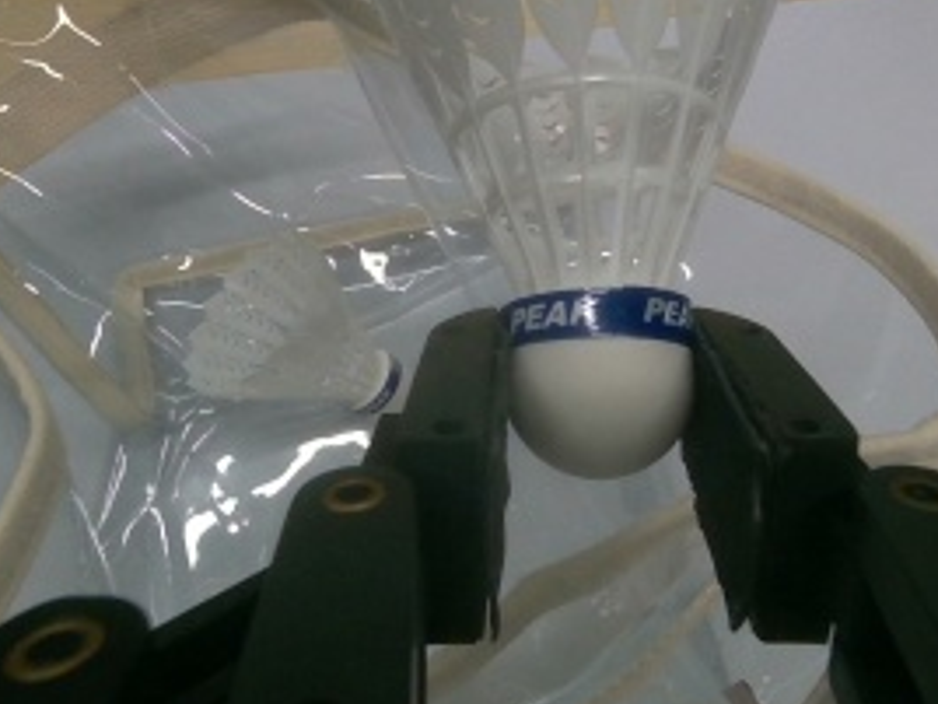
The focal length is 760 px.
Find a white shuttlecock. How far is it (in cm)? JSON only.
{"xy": [281, 348], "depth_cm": 24.7}
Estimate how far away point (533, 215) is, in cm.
10.0
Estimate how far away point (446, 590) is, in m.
0.078
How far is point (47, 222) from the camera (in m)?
0.308
